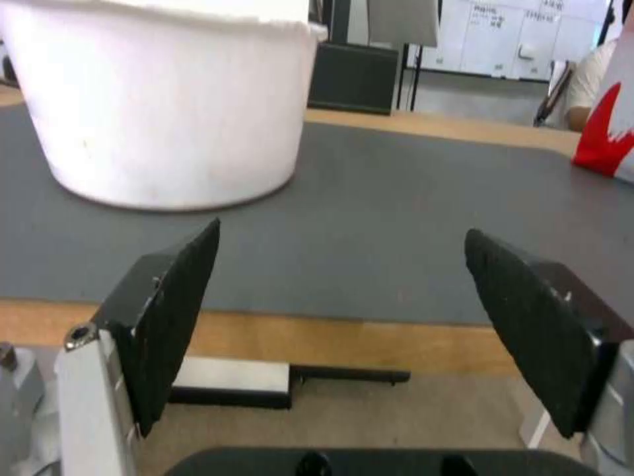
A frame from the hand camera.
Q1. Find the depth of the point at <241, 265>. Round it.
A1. 18 cm

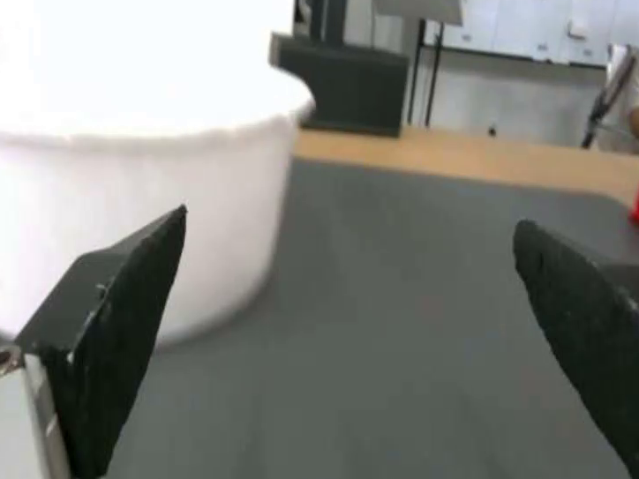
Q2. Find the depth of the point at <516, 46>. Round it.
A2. 281 cm

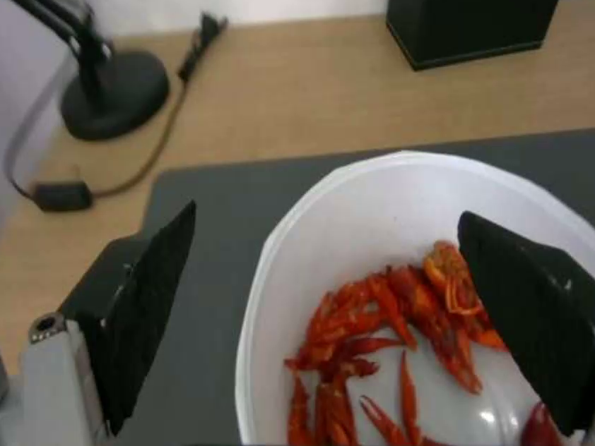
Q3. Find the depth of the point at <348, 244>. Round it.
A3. 28 cm

